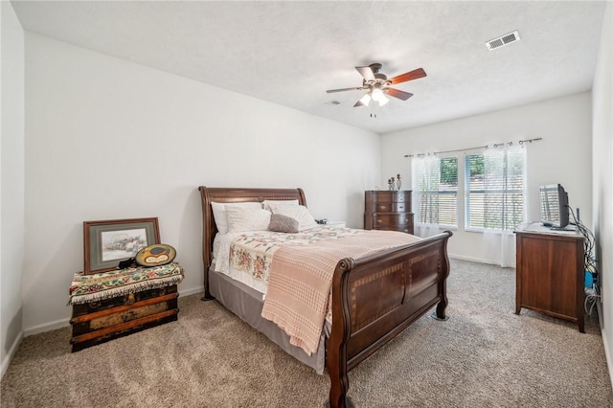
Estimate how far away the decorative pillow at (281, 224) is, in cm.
330.7
